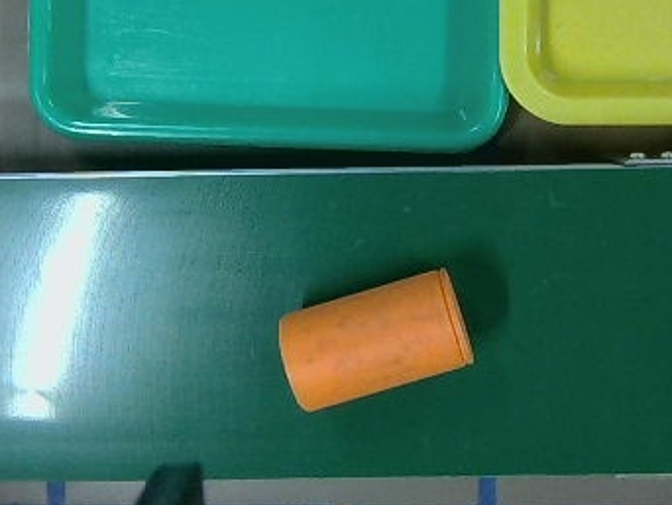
The real width of the cylinder at 390,336 is roughly 5 cm.
The estimate for the length of the cylinder at 390,336 is 9 cm.
The cylinder at 390,336 sits 42 cm from the camera.
